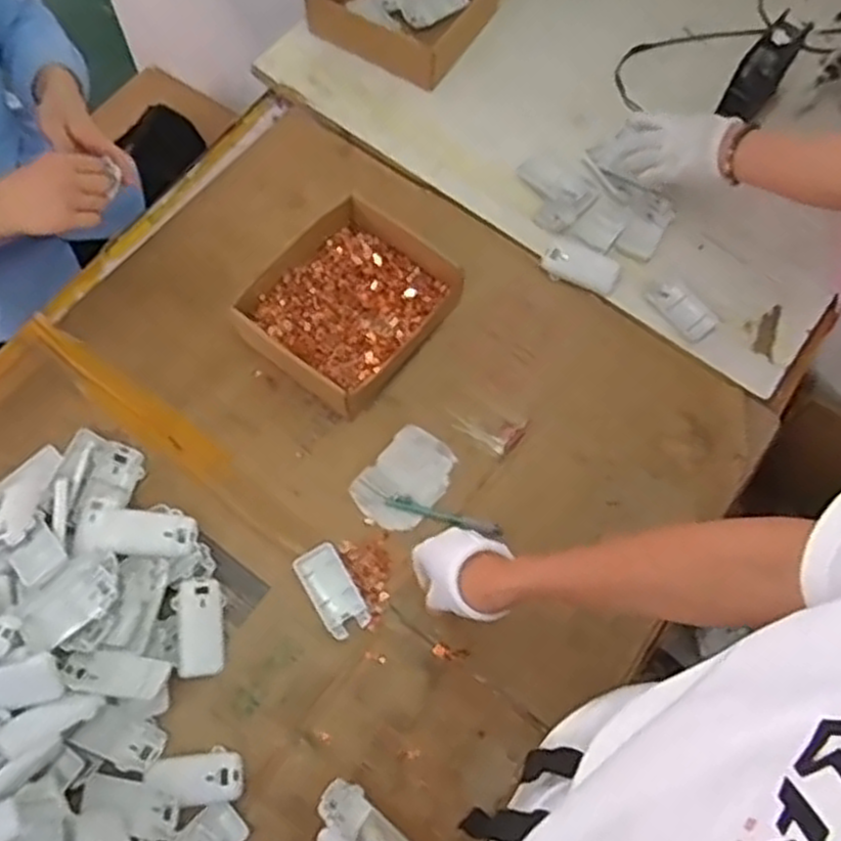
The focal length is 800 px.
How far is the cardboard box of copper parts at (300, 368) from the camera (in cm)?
92.7
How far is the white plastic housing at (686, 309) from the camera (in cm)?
96.3
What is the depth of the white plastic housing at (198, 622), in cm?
79.6
